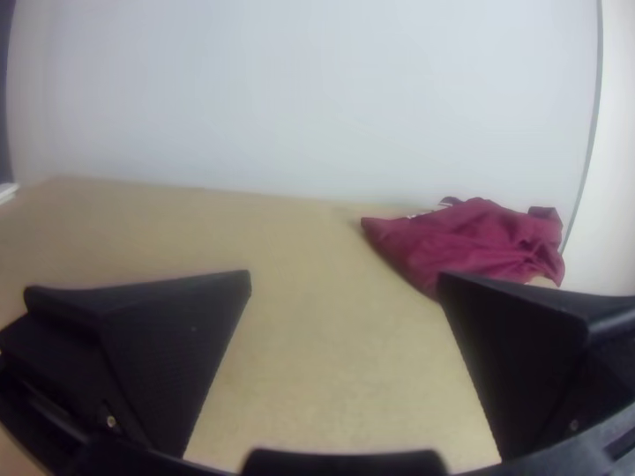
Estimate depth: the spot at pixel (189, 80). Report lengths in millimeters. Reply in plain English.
The distance from the camera to the spot at pixel (189, 80) is 618 millimeters.
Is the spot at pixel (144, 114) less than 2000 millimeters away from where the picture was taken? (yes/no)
Yes.
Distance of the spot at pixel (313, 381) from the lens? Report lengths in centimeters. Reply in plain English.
The estimated depth of the spot at pixel (313, 381) from the camera is 22.3 centimeters.
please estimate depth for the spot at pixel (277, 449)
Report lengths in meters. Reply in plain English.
The camera sees the spot at pixel (277, 449) at a depth of 0.164 meters.
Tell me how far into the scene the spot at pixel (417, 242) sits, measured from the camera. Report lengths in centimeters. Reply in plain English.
The z-distance from the camera to the spot at pixel (417, 242) is 35.9 centimeters.
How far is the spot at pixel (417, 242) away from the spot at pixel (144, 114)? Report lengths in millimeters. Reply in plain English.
The Euclidean distance from the spot at pixel (417, 242) to the spot at pixel (144, 114) measures 755 millimeters.
